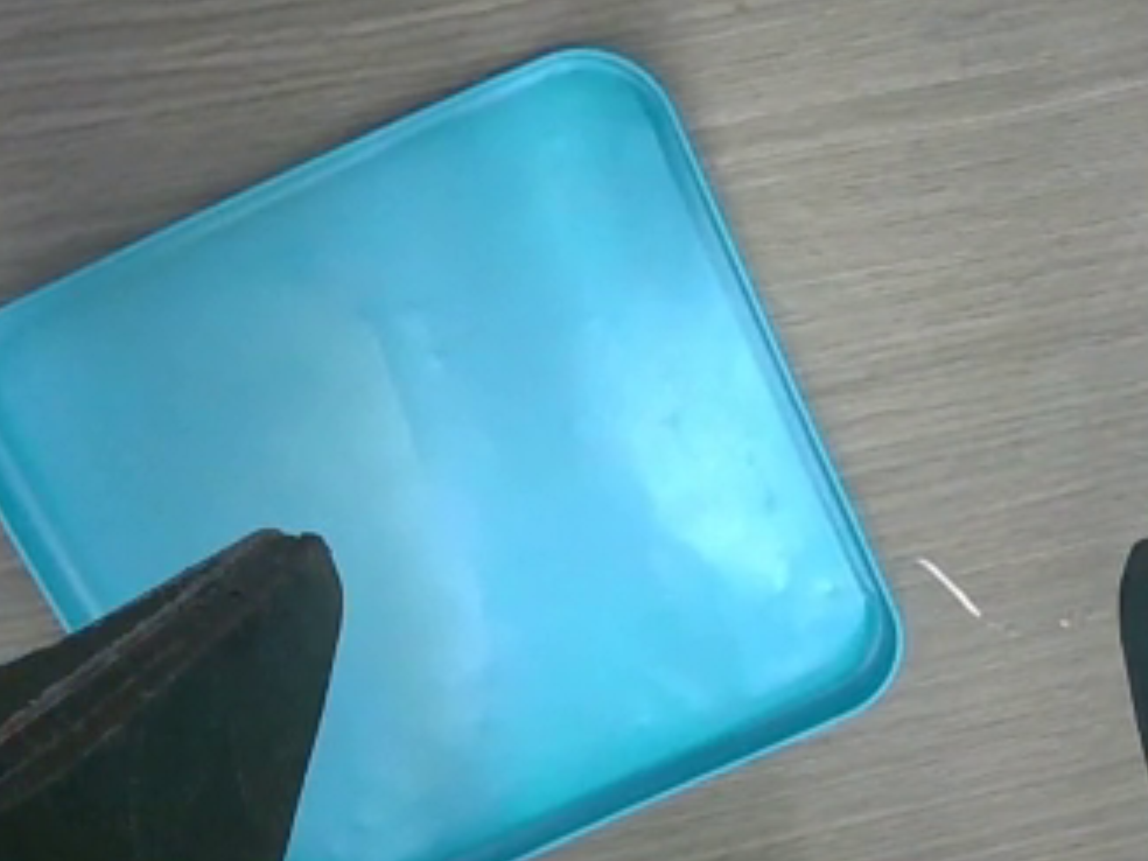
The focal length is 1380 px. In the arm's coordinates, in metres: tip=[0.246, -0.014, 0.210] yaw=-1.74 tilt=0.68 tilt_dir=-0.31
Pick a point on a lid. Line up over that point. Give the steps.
Lid: at (421, 474)
Going straight down, the gripper lands at: (647, 300)
Offset right in the picture ≈ -0.057 m
Offset up in the picture ≈ -0.043 m
Picture right, in the arm's axes = (cos(yaw), sin(yaw)) = (cos(-1.74), sin(-1.74)) = (-0.168, -0.986)
Picture up, in the arm's axes = (-sin(yaw), cos(yaw)) = (0.986, -0.168)
Move = offset right × picture right + offset up × picture up = -0.057 × (-0.168, -0.986) + (-0.043) × (0.986, -0.168) = (-0.033, 0.063) m
Target = tip + move = (0.246, -0.014) + (-0.033, 0.063) = (0.213, 0.049) m
Distance to move = √((-0.033)² + 0.063²) = 0.071 m
Lined up before moving (within 0.02 m)? 0.071 ≥ 0.02, so no
